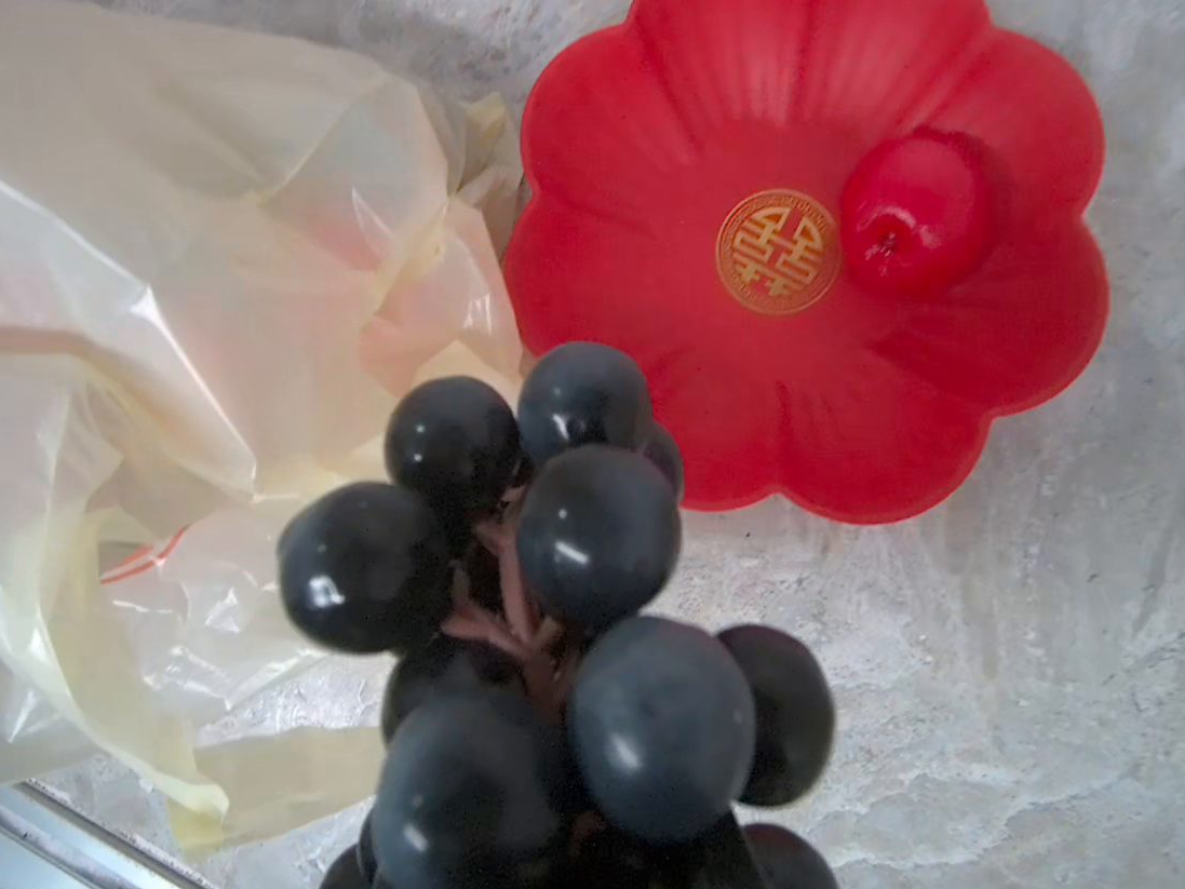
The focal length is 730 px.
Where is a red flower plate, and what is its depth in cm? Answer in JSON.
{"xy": [704, 118], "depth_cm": 37.1}
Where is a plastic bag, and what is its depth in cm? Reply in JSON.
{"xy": [99, 258], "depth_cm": 16.9}
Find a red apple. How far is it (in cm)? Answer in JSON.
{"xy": [920, 204], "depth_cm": 30.8}
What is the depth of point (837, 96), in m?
0.36
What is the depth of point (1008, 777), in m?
0.31
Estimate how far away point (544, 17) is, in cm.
40.5
